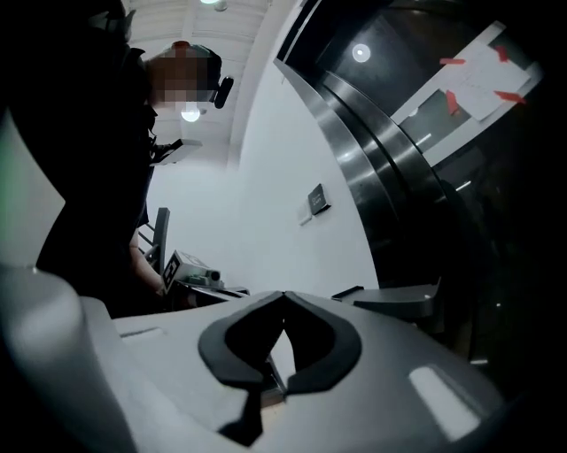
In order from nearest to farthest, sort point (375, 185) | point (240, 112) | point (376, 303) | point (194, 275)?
point (376, 303), point (194, 275), point (375, 185), point (240, 112)

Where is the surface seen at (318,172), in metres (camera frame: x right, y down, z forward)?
(0.125, -0.201, 0.468)

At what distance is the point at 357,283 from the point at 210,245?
117.10 inches

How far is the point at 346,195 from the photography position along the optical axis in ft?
1.14

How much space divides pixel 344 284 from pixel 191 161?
442.4 centimetres

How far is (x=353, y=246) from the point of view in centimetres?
32.5

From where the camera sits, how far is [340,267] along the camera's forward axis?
363mm

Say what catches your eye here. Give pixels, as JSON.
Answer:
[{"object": "holder", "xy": [401, 300]}]

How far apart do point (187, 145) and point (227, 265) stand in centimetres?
276.9

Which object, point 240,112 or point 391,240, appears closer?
point 391,240

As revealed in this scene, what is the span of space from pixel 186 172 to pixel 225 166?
42.70 inches

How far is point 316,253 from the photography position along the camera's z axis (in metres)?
0.47

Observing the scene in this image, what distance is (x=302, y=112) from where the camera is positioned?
22.71 inches

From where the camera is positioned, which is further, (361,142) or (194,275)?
(361,142)

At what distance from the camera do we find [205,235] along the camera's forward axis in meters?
2.69

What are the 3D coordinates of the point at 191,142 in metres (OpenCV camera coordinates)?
(-0.234, -0.210, 0.265)

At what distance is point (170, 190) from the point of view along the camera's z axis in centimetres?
269.9

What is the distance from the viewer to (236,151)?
3564mm
